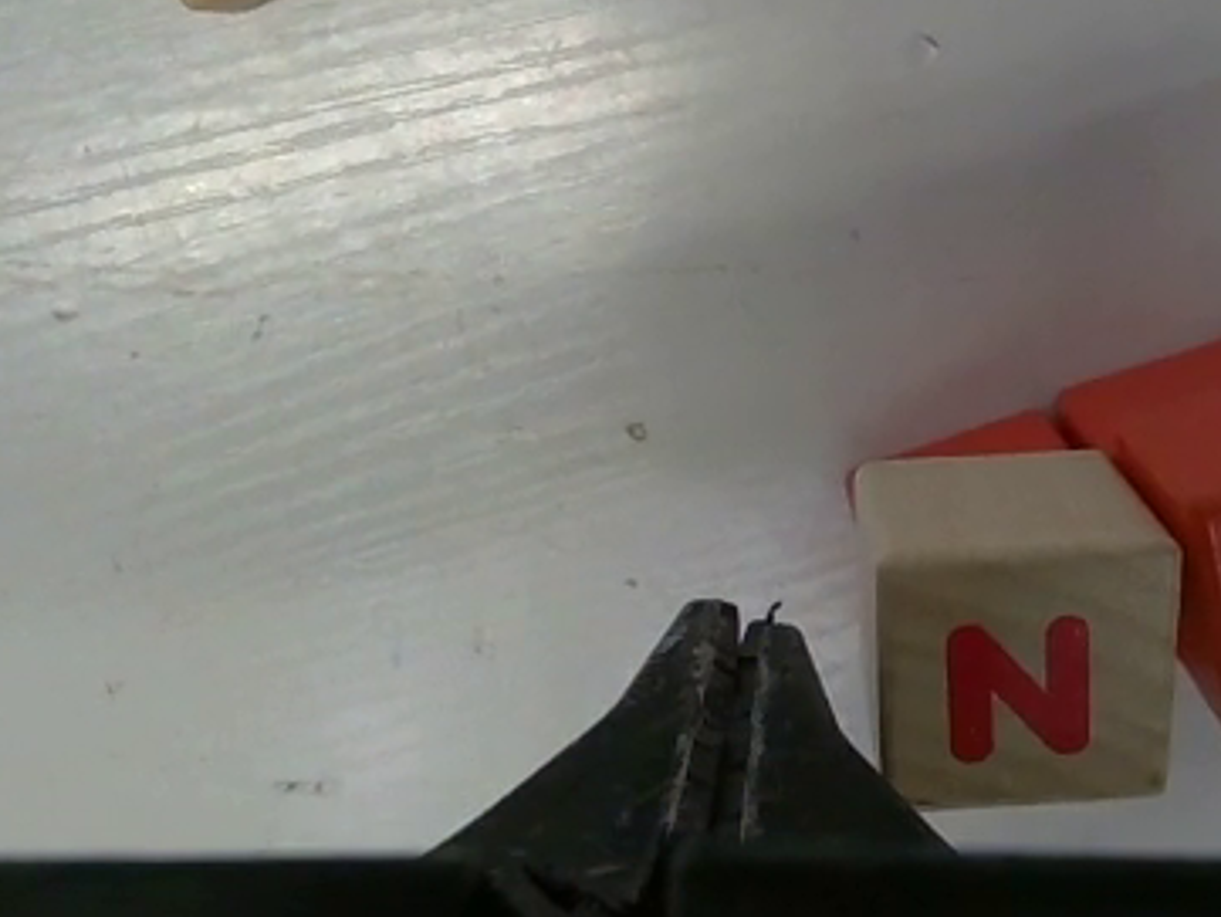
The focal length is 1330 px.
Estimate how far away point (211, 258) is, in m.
0.175
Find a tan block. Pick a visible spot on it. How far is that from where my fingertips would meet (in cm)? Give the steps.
Where the fingertips would meet: at (740, 645), depth ≈ 14.9 cm
Tan block: at (1023, 627), depth ≈ 13.2 cm
Forward = object depth - fingertip depth = 13.2 - 14.9 = -1.7 cm
Right of the fingertips ≈ 2.9 cm
Down from the fingertips ≈ -0.4 cm
Straight-line distance = sqrt(forward^2 + right^2 + down^2) = sqrt((-1.7)^2 + 2.9^2 + (-0.4)^2) = 3.4 cm
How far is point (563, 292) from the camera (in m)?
0.178
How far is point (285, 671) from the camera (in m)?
0.195
